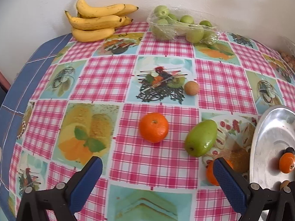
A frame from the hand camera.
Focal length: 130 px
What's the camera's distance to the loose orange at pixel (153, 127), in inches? Measured from the camera, the loose orange at pixel (153, 127) is 6 in away.
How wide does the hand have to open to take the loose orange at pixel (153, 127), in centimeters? The loose orange at pixel (153, 127) is approximately 4 cm in width.
